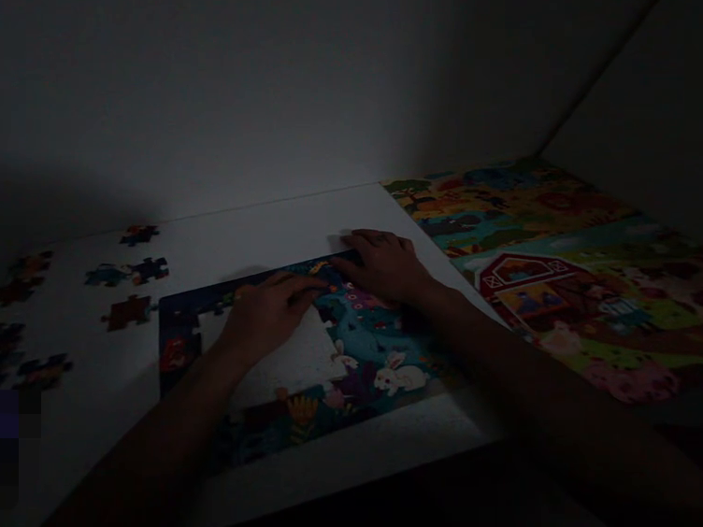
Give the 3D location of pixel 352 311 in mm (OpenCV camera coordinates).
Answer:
(0, 73, 345)

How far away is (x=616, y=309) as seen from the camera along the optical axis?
0.361 m

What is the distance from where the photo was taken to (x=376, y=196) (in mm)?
484

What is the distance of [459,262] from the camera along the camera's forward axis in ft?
1.301

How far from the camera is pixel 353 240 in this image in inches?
15.61

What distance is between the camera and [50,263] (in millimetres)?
384

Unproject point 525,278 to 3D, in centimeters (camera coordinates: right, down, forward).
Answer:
(21.2, 2.4, 38.5)

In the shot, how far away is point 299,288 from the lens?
0.315 m

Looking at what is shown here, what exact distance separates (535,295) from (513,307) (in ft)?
0.123

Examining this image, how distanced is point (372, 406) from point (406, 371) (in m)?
0.052

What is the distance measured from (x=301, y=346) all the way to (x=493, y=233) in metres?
0.330

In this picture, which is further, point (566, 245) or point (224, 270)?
point (566, 245)

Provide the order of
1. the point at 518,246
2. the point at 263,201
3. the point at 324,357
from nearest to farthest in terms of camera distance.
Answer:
1. the point at 324,357
2. the point at 518,246
3. the point at 263,201

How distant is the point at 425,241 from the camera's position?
420mm

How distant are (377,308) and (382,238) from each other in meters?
0.117

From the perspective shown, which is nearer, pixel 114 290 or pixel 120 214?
pixel 114 290

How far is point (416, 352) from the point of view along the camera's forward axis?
12.44 inches

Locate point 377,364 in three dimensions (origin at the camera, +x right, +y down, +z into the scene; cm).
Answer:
(2.4, 13.3, 30.6)

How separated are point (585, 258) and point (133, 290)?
588 millimetres

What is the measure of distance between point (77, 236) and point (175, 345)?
0.314 m

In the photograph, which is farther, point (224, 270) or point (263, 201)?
point (263, 201)

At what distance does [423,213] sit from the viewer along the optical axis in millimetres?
461

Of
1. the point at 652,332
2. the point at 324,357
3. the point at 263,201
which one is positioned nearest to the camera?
the point at 324,357
